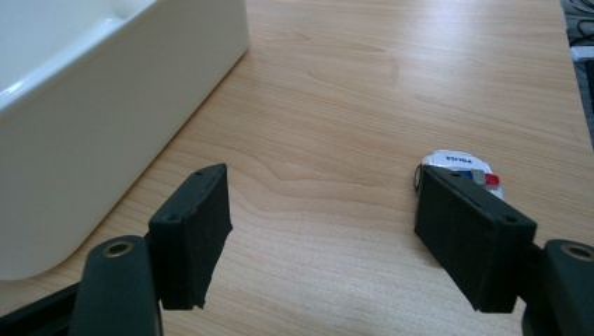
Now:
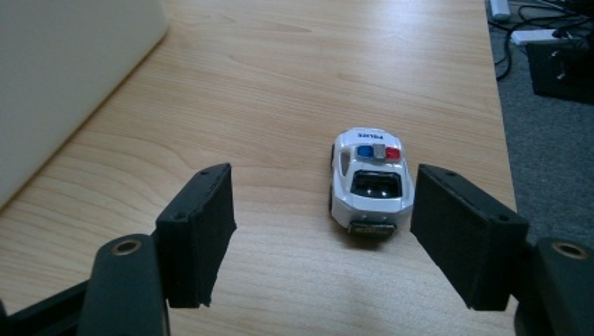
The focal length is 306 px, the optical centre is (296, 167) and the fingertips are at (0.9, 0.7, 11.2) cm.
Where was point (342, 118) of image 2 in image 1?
[423, 139]
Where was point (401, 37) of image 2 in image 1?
[476, 59]
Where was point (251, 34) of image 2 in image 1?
[327, 52]
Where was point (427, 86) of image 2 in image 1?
[508, 110]
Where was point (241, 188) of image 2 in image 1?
[328, 201]
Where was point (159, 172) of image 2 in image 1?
[249, 181]
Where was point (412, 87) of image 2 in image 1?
[492, 111]
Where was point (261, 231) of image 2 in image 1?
[350, 245]
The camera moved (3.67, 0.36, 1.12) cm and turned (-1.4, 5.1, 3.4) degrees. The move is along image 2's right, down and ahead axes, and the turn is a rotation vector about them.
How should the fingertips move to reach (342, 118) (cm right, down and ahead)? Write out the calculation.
Match in image 1: (423, 139)
Lens distortion: small
With the camera's turn undone = (423, 139) rotated by (1.4, -5.1, -3.4) degrees = (390, 126)
Parallax in x = 390 - 342 = 48 px
Pixels from centre = 390 - 296 = 94 px
Depth = (focal length * move right - pixels from centre * move ahead) / parallax = (306 * 3.67 - 94 * 1.12) / 48 = (1123.02 - 105.28) / 48 = 1017.74 / 48 = 21.2 cm
Right of the camera = (x - centre x) * depth / focal length = (342 - 296) * 21.2 / 306 = 3.2 cm
Down from the camera = (y - centre y) * depth / focal length = (118 - 167) * 21.2 / 306 = -3.4 cm
From the fingertips = (right, down, depth) - fingertips = (3.2, -3.4, 21.2) - (0.9, 0.7, 11.2) = (2.3, -4.1, 10.0) cm
Between the fingers? no
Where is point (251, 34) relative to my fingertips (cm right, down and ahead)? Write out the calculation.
Match in image 1: (327, 52)
Lens distortion: small
With the camera's turn undone = (327, 52) rotated by (1.4, -5.1, -3.4) degrees = (293, 43)
Parallax in x = 293 - 251 = 42 px
Pixels from centre = 293 - 296 = -3 px
Depth = (focal length * move right - pixels from centre * move ahead) / parallax = (306 * 3.67 - (-3) * 1.12) / 42 = (1123.02 - (-3.36)) / 42 = 1126.38 / 42 = 26.8 cm
Right of the camera = (x - centre x) * depth / focal length = (251 - 296) * 26.8 / 306 = -3.9 cm
Down from the camera = (y - centre y) * depth / focal length = (34 - 167) * 26.8 / 306 = -11.6 cm
From the fingertips = (right, down, depth) - fingertips = (-3.9, -11.6, 26.8) - (0.9, 0.7, 11.2) = (-4.8, -12.3, 15.6) cm
Between the fingers? no
